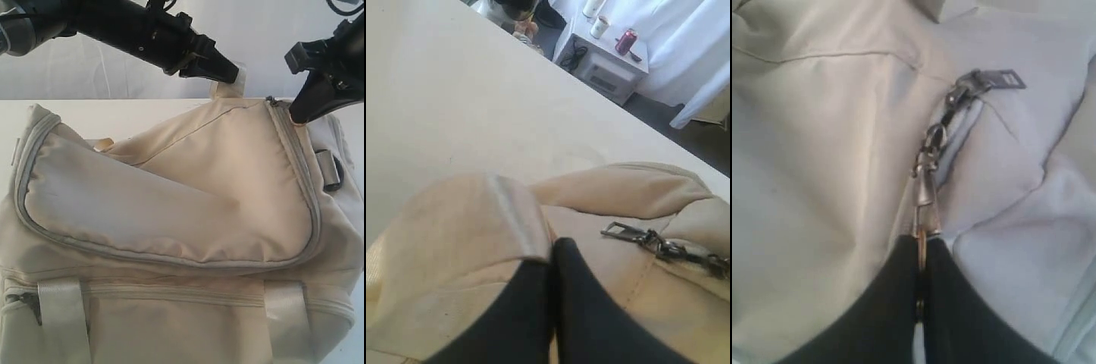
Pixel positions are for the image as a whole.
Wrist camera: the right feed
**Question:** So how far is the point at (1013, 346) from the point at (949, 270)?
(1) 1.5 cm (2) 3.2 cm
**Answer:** (2)

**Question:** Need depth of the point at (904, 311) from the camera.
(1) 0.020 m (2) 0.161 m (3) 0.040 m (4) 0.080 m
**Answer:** (4)

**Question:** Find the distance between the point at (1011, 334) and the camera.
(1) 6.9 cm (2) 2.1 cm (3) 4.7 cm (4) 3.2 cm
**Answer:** (1)

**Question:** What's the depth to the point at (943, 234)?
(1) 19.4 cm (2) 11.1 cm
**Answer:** (1)

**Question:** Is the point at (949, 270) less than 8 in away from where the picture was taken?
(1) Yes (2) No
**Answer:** (1)

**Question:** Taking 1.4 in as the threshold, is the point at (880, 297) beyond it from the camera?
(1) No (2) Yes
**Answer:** (2)

